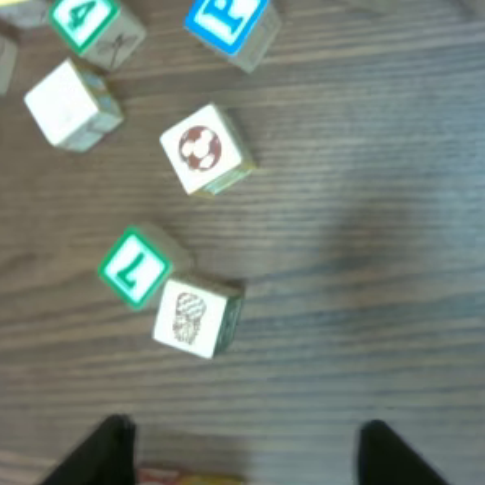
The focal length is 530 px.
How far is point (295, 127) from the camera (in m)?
0.257
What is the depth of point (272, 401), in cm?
26.6
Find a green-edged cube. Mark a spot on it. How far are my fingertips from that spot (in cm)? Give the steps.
Where the fingertips would meet: pixel (261, 445), depth ≈ 9.5 cm
Green-edged cube: pixel (148, 256), depth ≈ 24.6 cm
Ahead = object depth - fingertip depth = 24.6 - 9.5 = 15.1 cm
Right of the fingertips ≈ -5.2 cm
Down from the fingertips ≈ -3.3 cm
Total distance = √(ahead² + right² + down²) = √(15.1² + (-5.2)² + (-3.3)²) = 16.3 cm
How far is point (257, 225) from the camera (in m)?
0.264
